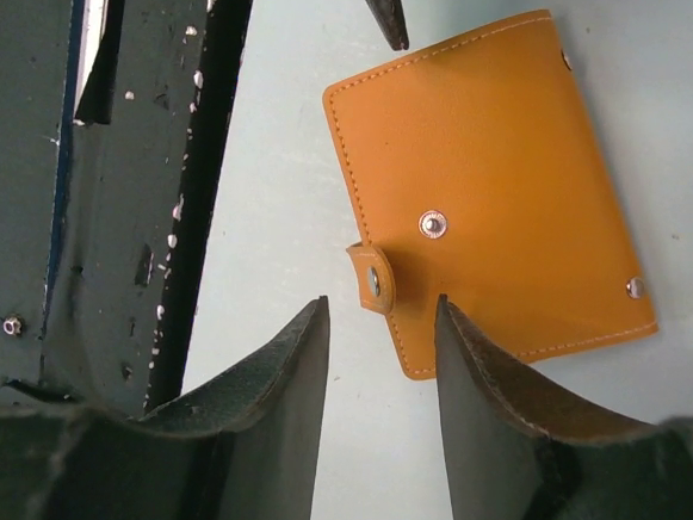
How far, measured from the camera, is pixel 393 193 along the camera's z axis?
0.164 metres

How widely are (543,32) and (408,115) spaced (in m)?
0.045

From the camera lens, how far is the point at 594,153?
14.8cm

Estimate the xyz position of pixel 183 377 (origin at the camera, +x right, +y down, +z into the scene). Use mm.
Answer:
(-73, 53, 237)

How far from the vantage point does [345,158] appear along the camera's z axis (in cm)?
16.7

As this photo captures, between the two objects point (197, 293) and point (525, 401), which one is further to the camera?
point (197, 293)

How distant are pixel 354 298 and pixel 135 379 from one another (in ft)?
0.383

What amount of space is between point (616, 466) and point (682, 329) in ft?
0.493

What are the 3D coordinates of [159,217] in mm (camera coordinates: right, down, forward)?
(-78, -18, 221)

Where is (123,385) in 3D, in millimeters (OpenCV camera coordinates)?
(-103, 58, 247)

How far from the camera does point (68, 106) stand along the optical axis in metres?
0.222

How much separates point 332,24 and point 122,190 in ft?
0.371

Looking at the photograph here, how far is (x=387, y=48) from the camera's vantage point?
17.5 cm

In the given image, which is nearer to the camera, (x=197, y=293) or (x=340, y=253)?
(x=340, y=253)

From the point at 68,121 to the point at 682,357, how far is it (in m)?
0.254

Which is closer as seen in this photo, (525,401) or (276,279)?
(525,401)

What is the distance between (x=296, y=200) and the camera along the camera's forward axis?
0.199m

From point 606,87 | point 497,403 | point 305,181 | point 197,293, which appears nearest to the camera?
point 497,403

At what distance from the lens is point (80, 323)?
0.811ft

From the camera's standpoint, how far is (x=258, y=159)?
201 millimetres

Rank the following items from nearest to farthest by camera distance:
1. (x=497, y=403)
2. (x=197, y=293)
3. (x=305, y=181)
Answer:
1. (x=497, y=403)
2. (x=305, y=181)
3. (x=197, y=293)

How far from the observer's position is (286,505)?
80mm

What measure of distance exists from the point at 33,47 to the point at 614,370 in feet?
0.852
